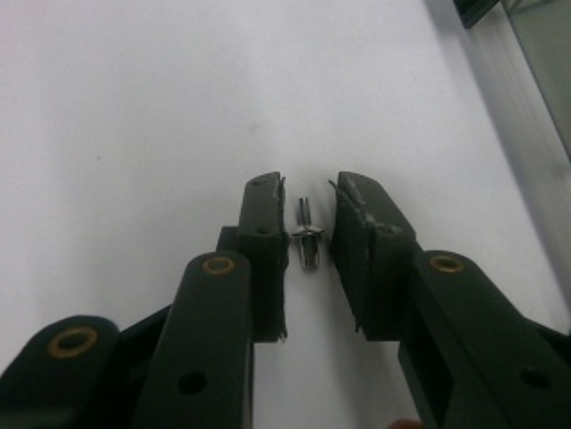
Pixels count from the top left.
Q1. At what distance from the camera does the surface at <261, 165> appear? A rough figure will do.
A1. 12 cm

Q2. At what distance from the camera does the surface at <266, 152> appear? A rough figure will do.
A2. 12 cm

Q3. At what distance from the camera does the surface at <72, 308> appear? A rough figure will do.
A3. 12 cm

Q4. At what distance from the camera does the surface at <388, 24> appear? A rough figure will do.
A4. 12 cm

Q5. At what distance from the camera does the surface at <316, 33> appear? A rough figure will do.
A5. 12 cm

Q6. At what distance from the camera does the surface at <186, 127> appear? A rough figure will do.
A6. 12 cm

